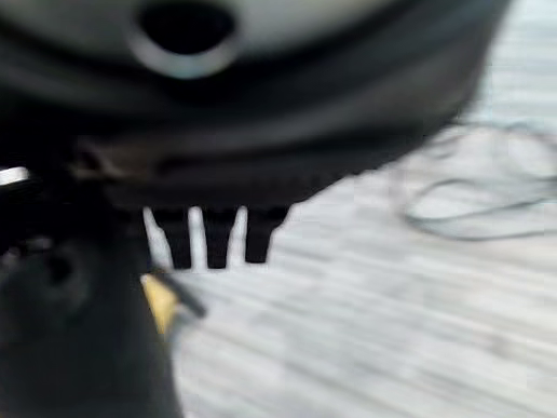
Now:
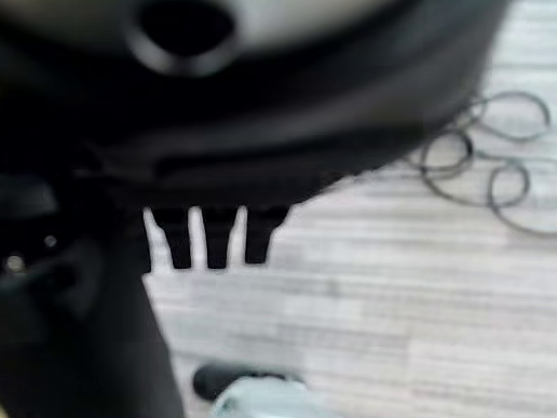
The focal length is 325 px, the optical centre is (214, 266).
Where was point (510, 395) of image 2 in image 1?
out of view
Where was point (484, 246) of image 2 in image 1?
out of view
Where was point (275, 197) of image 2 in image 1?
on the gripper
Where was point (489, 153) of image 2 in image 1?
out of view
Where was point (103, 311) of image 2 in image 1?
on the gripper
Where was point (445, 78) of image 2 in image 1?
on the gripper
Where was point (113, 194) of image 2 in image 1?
on the gripper
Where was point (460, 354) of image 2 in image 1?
out of view
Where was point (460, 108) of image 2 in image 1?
on the gripper
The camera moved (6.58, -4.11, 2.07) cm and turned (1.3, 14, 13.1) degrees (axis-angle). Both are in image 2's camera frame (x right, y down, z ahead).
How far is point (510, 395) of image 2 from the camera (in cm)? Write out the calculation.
Match in image 1: out of view, so can't triangulate
Estimated depth ≈ 50.4 cm
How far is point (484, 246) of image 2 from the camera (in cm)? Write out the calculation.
Match in image 1: out of view, so can't triangulate
Estimated depth ≈ 57.1 cm
